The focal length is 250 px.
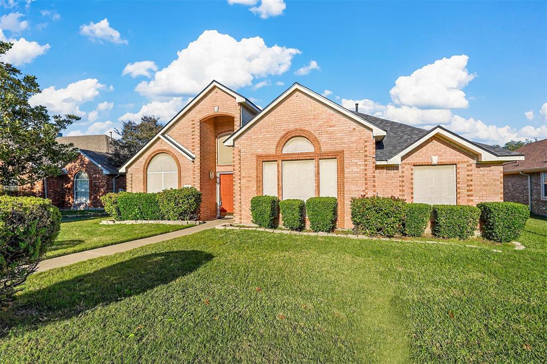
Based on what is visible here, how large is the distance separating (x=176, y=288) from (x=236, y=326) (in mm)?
1716

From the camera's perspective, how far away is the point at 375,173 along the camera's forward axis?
993 cm

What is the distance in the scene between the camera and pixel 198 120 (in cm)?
1410

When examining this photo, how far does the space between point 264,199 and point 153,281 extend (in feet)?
19.7

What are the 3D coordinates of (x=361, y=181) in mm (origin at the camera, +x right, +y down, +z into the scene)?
(3457, -31, 9859)

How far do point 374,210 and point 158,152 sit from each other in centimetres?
1135

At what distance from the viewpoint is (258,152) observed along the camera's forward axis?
37.2 ft

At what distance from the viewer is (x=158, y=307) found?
3836 millimetres

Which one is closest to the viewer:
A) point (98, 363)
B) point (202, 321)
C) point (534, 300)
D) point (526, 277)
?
point (98, 363)

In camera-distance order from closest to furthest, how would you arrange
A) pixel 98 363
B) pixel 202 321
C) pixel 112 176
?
pixel 98 363, pixel 202 321, pixel 112 176

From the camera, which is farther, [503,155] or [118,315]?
[503,155]

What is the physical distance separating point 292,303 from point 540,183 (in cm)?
1862

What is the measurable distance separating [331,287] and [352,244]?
355 centimetres

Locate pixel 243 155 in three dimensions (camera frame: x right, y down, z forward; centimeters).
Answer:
(-139, -124, 1157)

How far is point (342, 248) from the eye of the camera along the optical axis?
24.6ft

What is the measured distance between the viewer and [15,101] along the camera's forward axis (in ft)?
43.0

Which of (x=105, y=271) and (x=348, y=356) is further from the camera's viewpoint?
(x=105, y=271)

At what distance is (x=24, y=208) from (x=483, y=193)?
12550 mm

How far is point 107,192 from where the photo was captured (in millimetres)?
18766

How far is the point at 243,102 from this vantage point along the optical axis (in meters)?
13.6

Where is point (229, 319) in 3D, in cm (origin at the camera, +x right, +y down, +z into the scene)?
(-62, 193, 353)

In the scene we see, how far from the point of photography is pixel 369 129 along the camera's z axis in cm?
984

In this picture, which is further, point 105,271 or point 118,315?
point 105,271
